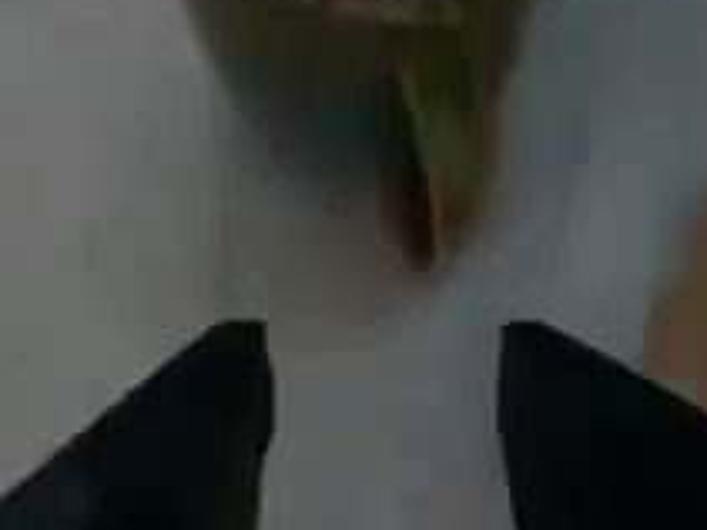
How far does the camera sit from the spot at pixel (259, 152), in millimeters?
327 mm
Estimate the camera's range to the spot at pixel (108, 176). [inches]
12.6 in
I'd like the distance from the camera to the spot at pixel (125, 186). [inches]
12.6 in
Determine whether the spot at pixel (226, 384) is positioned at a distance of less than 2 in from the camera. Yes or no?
No
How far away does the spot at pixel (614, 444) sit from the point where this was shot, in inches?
3.1 in
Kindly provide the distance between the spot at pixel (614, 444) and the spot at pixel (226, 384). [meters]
0.030 m
